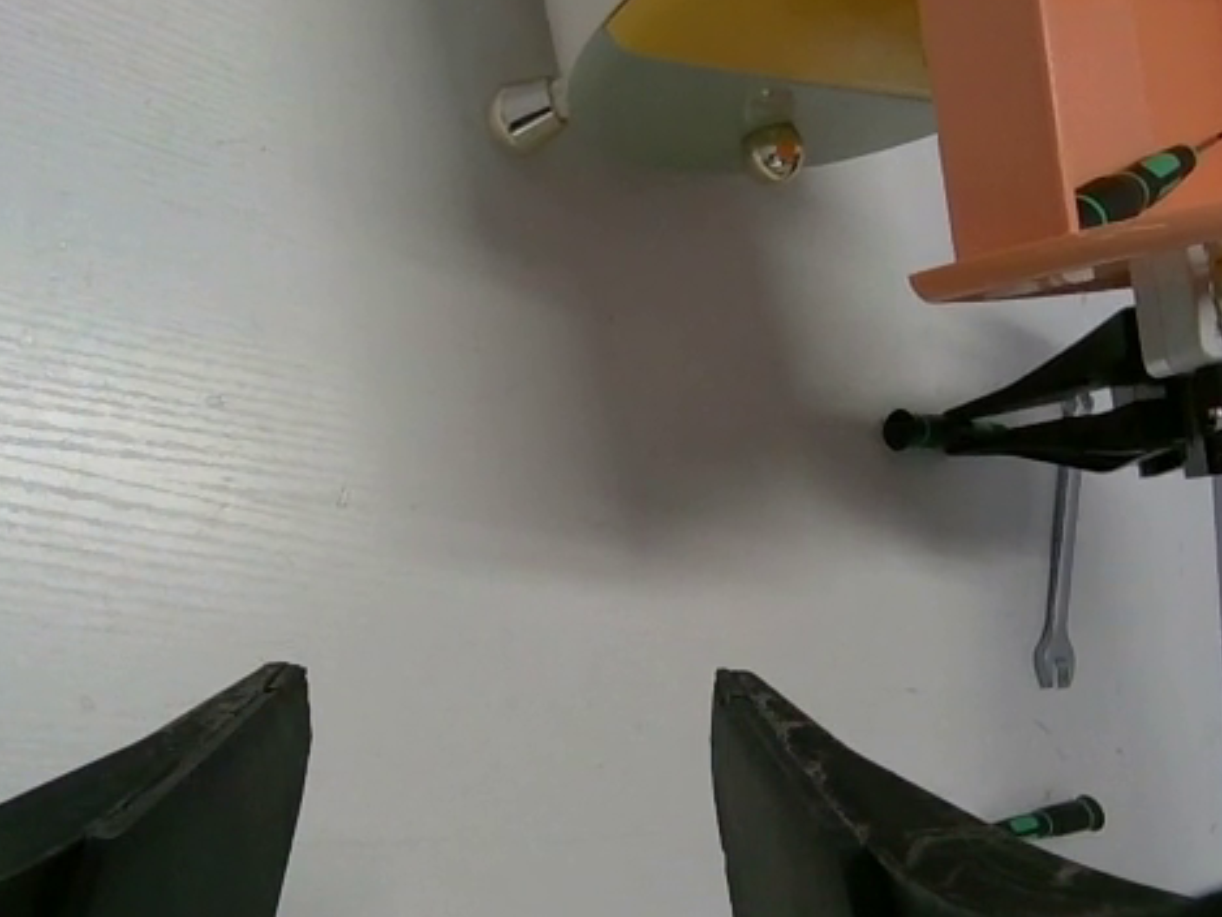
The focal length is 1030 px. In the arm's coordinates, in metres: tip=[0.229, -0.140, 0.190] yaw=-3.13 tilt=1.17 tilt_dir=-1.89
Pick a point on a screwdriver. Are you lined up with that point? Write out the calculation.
Screwdriver: pixel (1132, 191)
Where the gripper would land, going straight down: (147, 715)
Offset right in the image ≈ 0.181 m
Offset up in the image ≈ 0.132 m
Image right, in the arm's axes = (cos(yaw), sin(yaw)) = (cos(-3.13), sin(-3.13)) = (-1.000, -0.012)
Image up, in the arm's axes = (-sin(yaw), cos(yaw)) = (0.012, -1.000)
Move = offset right × image right + offset up × image up = 0.181 × (-1.000, -0.012) + 0.132 × (0.012, -1.000) = (-0.179, -0.134) m
Target = tip + move = (0.229, -0.140) + (-0.179, -0.134) = (0.050, -0.274) m
Length of the move = √((-0.179)² + (-0.134)²) = 0.224 m
Lined up (within 0.02 m)? 0.224 ≥ 0.02, so no
